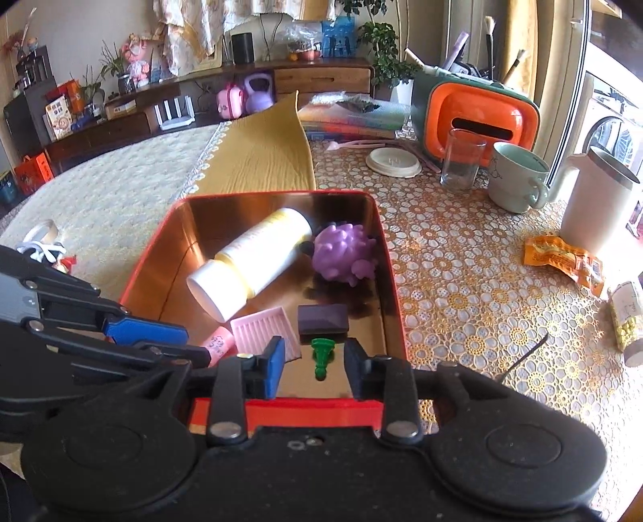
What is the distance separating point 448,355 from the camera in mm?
211

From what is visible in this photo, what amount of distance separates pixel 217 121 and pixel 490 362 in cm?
179.2

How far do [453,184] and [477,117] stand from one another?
0.359ft

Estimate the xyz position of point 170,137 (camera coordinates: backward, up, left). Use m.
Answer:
(-0.562, 0.306, 0.324)

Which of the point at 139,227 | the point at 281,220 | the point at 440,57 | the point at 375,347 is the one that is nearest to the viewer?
the point at 375,347

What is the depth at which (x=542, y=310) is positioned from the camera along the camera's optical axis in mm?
231

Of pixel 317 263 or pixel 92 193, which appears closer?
pixel 317 263

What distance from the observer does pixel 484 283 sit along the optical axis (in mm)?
258

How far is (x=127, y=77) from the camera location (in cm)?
136.4

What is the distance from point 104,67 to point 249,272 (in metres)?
2.41

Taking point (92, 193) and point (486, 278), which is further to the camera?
point (92, 193)

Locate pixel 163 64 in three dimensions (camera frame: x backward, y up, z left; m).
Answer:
(-1.433, 1.394, 1.016)

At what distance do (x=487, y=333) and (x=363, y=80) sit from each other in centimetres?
152.1

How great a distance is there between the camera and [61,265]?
26.5 cm

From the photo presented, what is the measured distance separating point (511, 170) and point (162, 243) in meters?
0.39

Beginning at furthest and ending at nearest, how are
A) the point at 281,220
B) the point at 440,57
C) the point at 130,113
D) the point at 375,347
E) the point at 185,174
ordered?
the point at 130,113 → the point at 440,57 → the point at 185,174 → the point at 281,220 → the point at 375,347

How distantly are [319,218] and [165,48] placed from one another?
1962 mm

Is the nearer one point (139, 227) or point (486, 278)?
point (486, 278)

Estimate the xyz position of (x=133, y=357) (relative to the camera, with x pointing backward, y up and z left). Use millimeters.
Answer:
(-106, -35, 77)

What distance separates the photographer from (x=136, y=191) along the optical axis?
401mm

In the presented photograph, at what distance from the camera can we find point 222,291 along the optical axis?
0.657 feet

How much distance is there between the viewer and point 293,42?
4.158 feet

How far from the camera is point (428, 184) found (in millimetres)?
383
